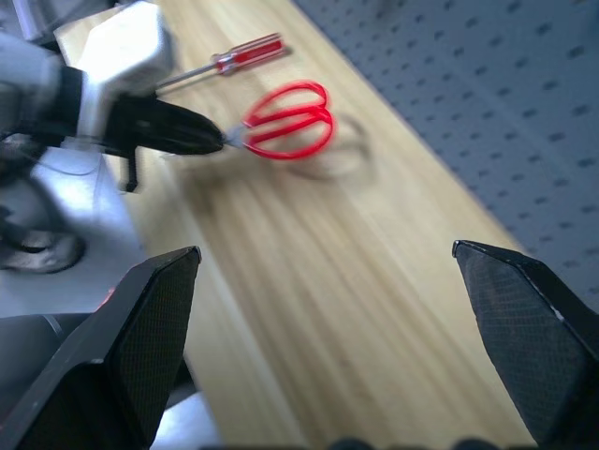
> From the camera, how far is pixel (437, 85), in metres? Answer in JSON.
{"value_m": 0.317}
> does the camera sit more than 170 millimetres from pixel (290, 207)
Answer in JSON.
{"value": true}
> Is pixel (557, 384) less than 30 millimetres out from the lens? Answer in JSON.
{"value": false}
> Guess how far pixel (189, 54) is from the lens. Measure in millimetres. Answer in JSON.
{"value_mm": 439}
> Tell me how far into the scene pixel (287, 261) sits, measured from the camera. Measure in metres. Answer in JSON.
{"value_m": 0.325}
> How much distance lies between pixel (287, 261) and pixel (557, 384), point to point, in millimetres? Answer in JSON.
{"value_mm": 266}
